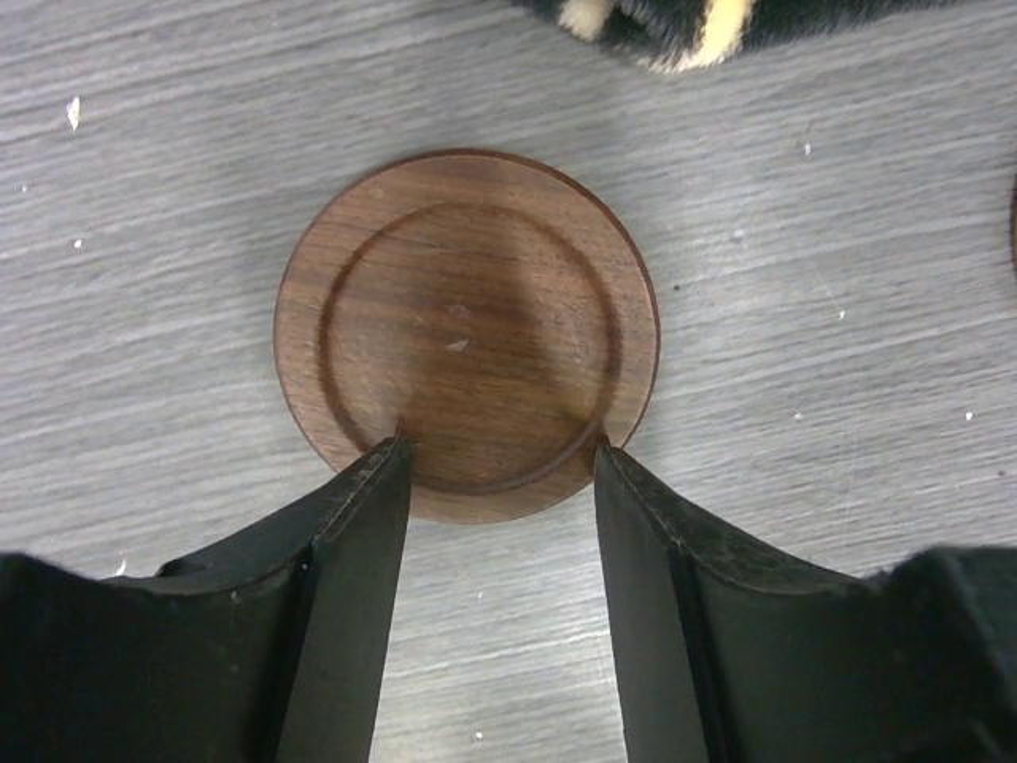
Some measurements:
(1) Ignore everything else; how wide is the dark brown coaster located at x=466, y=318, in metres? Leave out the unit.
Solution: 0.088
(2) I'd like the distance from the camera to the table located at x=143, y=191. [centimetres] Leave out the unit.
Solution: 13.9
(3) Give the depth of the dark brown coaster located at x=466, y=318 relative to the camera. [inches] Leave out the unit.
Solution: 5.7
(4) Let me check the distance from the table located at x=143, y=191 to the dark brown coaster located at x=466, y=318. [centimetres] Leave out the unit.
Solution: 7.8
